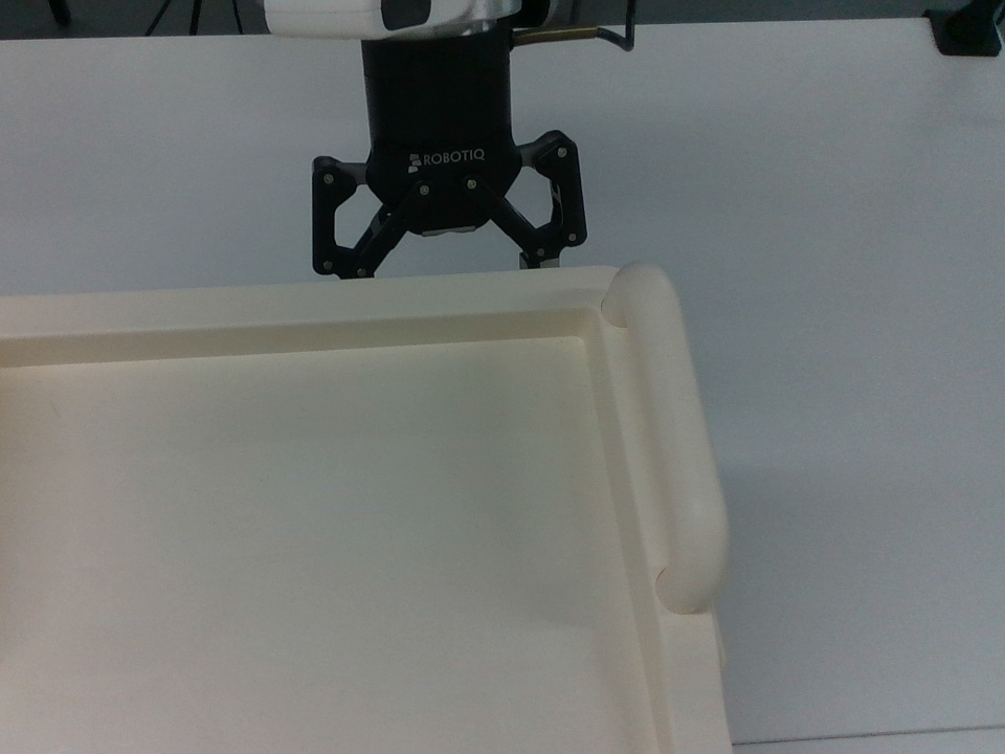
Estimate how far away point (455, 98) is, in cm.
45.0
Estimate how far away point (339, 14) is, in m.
0.394
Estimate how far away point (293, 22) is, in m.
0.412
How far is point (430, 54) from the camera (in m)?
0.440
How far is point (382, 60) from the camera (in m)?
0.452
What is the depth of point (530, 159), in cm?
49.9
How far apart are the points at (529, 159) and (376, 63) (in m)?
0.099
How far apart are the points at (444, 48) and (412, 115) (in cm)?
3.5
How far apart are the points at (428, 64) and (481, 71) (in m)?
0.026
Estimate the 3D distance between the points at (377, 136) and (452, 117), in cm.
4.4
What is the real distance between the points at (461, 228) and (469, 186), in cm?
2.8
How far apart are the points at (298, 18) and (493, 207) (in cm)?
14.5
